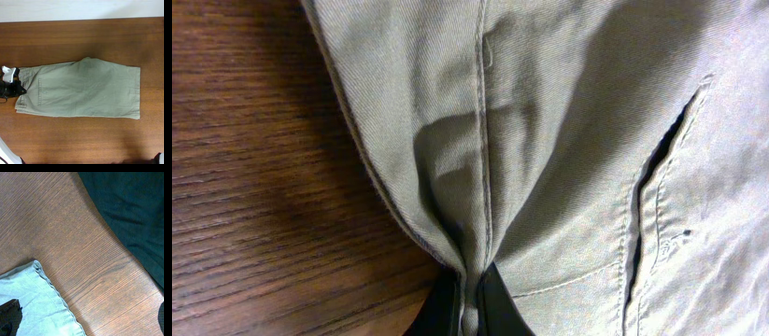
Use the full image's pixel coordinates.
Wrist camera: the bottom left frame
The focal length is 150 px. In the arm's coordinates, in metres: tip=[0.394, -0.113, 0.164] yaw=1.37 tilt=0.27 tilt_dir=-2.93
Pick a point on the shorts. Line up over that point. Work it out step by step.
Shorts: pixel (5, 292)
Going straight down, the gripper lands at: (100, 255)
Offset right in the image ≈ -0.196 m
Offset up in the image ≈ -0.085 m
Image right, in the arm's axes = (cos(yaw), sin(yaw)) = (cos(1.37), sin(1.37)) = (0.199, 0.980)
Image up, in the arm's axes = (-sin(yaw), cos(yaw)) = (-0.980, 0.199)
Move = offset right × image right + offset up × image up = -0.196 × (0.199, 0.980) + (-0.085) × (-0.980, 0.199) = (0.044, -0.209) m
New position = tip + move = (0.394, -0.113) + (0.044, -0.209) = (0.438, -0.322) m
Length of the move = √(0.044² + (-0.209)²) = 0.214 m
Already lined up (within 0.02 m)? 0.214 ≥ 0.02, so no
